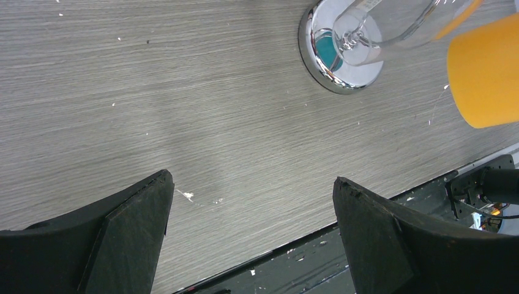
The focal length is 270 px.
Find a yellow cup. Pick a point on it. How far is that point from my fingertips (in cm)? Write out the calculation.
Where the fingertips would meet: pixel (253, 180), depth ≈ 14.9 cm
Yellow cup: pixel (483, 49), depth ≈ 19.0 cm
Forward = object depth − fingertip depth = 19.0 − 14.9 = 4.1 cm
Right of the fingertips ≈ 16.6 cm
Down from the fingertips ≈ -9.0 cm
Distance = √(forward² + right² + down²) = √(4.1² + 16.6² + (-9.0)²) = 19.3 cm
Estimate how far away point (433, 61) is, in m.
0.477
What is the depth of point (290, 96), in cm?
36.4
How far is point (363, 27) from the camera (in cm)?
31.5
